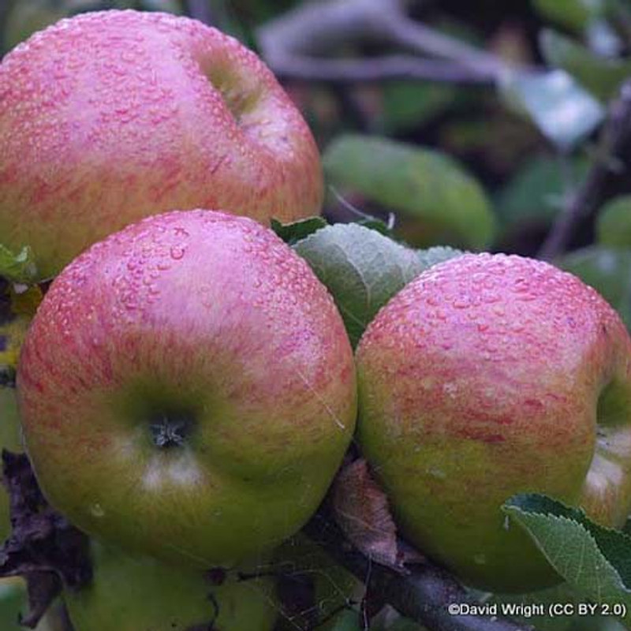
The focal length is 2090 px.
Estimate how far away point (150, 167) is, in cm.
49.4
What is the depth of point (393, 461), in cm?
48.0
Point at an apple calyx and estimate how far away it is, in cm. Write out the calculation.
Pixel: (170, 430)
Edges: (151, 437), (193, 421)
Apparent size = √((193 − 151)² + (437 − 421)²) = 45 px
Real size ≈ 1.0 cm
Depth = focal length × real size ÷ apparent size = 2090 × 1.0 ÷ 45 = 46.4 cm
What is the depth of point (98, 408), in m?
0.463
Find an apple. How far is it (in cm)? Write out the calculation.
Pixel: (187, 390)
Edges: (181, 561), (193, 210)
Apparent size = √((193 − 181)² + (561 − 210)²) = 351 px
Real size ≈ 7.8 cm
Depth = focal length × real size ÷ apparent size = 2090 × 7.8 ÷ 351 = 46.4 cm
